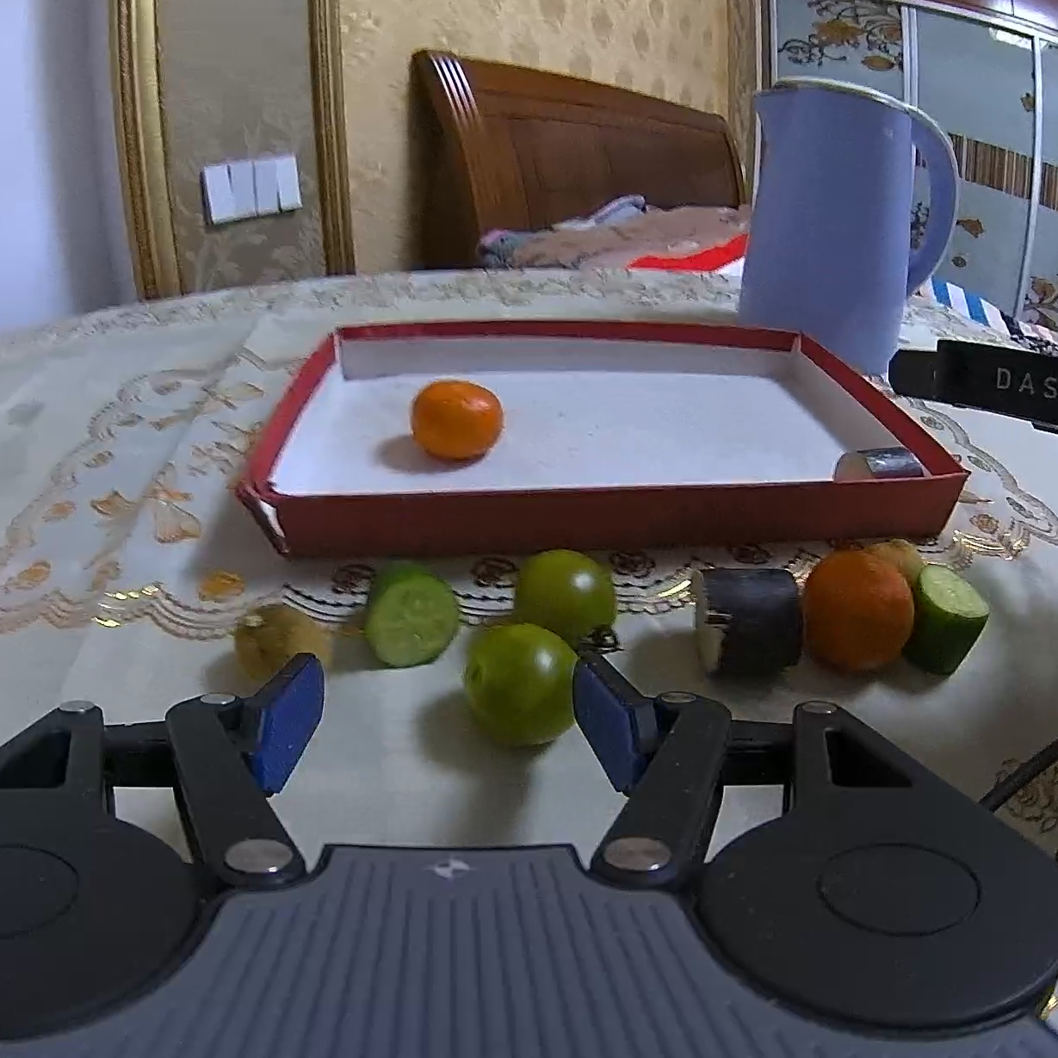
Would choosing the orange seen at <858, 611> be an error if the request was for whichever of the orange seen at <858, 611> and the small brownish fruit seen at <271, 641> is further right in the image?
no

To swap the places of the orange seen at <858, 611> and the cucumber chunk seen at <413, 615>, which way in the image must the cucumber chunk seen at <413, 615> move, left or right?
right

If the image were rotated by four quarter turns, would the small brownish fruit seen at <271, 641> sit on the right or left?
left

